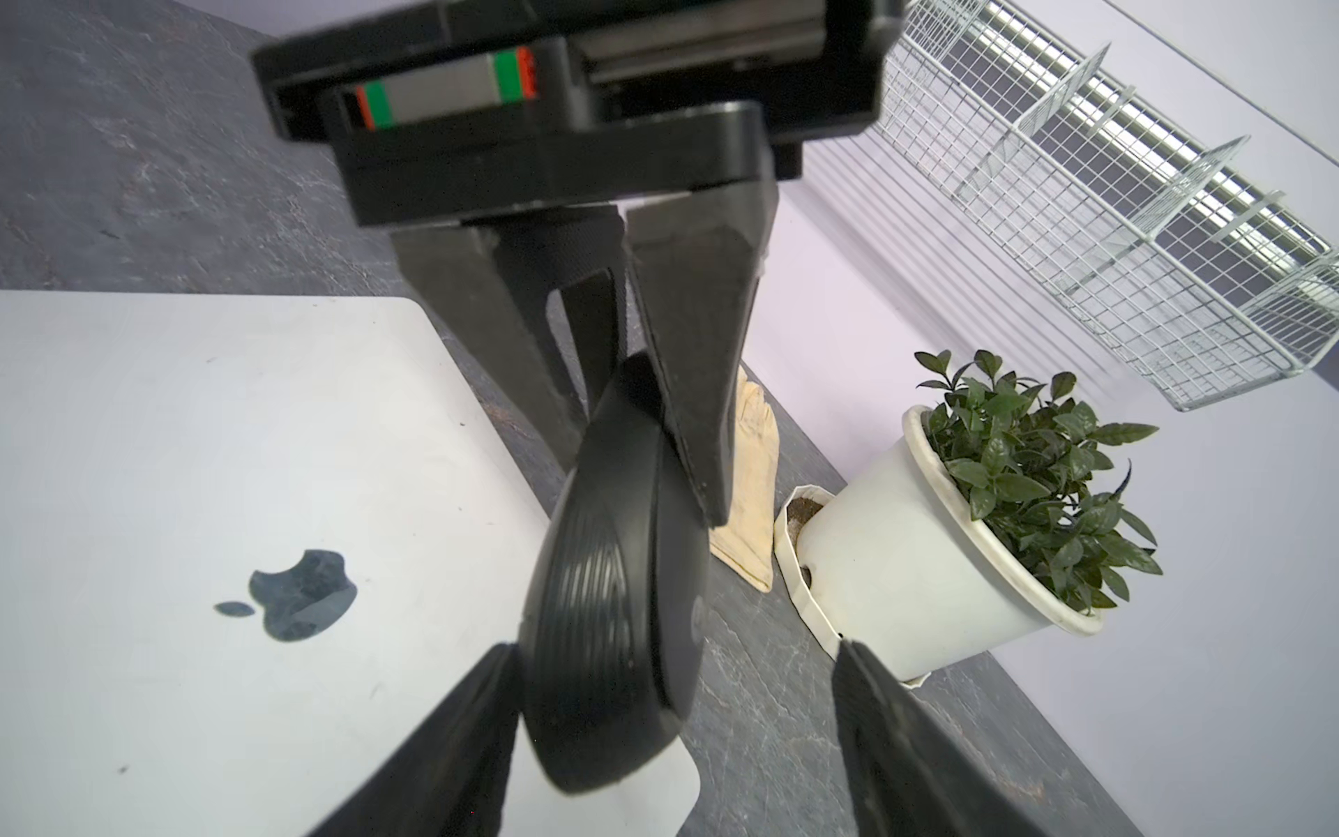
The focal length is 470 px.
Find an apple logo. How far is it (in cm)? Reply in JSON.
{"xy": [304, 597], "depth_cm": 17.2}
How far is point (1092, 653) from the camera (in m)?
0.462
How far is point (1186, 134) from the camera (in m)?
0.379
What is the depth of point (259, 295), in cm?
23.9
